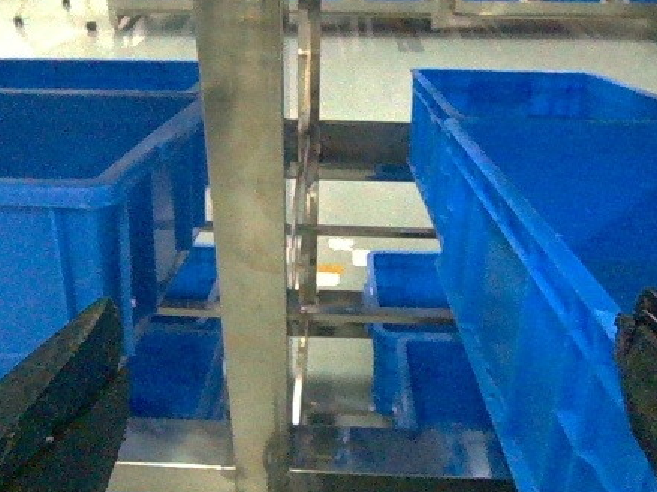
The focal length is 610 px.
Q: How far to the left or right of where the gripper is pointing is the steel shelf post @ x=238, y=187 in meters? No need to be exact. Tell me briefly.
A: Looks like 0.05 metres to the left.
Q: how far till the fingertips are even with the steel shelf post @ x=238, y=187
In meters, please. No need to be exact. Tell me briefly.
A: I'd say 0.18 metres.
